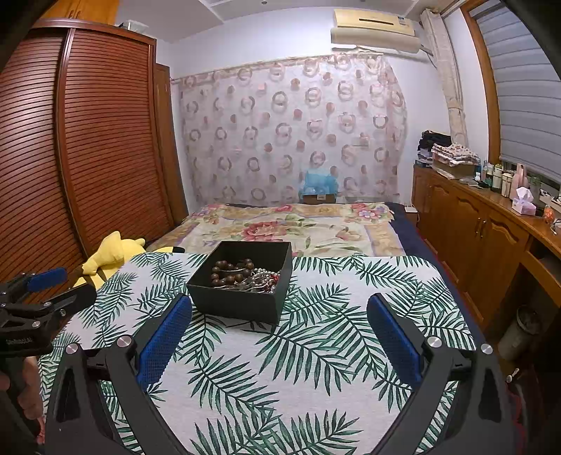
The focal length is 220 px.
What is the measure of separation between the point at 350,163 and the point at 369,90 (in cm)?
78.7

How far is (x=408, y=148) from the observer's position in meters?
1.756

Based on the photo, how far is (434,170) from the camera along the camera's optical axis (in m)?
1.460

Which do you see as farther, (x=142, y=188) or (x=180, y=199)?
(x=180, y=199)

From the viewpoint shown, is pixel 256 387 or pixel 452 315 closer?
pixel 256 387

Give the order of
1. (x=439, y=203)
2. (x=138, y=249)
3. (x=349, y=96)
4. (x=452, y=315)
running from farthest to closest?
(x=349, y=96), (x=439, y=203), (x=138, y=249), (x=452, y=315)

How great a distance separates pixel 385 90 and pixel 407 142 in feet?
1.882

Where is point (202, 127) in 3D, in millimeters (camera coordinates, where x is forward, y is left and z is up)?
(2004, 830, 1172)

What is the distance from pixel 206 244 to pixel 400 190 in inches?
74.96

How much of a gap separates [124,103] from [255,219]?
3.771 ft

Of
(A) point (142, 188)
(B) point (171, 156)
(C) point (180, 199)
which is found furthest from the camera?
(C) point (180, 199)

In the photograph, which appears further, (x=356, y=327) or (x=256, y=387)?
(x=356, y=327)

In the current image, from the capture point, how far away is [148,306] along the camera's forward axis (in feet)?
1.032

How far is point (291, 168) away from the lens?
6.838 ft

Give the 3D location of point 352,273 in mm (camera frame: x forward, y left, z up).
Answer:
(354, -126, -65)

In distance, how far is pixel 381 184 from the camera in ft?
6.345

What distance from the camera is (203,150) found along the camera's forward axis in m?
2.123

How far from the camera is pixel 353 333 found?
0.806 feet

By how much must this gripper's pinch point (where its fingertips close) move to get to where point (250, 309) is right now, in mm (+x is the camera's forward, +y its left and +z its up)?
(141, 39, -60)

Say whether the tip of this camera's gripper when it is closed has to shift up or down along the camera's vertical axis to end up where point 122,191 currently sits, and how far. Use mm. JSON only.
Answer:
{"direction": "up", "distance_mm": 284}

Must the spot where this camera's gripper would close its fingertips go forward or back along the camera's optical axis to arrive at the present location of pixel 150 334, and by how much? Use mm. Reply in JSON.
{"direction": "back", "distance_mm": 62}

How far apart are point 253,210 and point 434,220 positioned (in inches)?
59.44

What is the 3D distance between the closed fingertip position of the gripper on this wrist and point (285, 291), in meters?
0.194

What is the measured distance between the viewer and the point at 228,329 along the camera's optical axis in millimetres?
274

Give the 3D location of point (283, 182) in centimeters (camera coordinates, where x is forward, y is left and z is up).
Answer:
(215.6, -4.4, 54.7)

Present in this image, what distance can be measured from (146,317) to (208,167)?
85.90 inches

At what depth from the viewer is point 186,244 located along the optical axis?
3.541ft
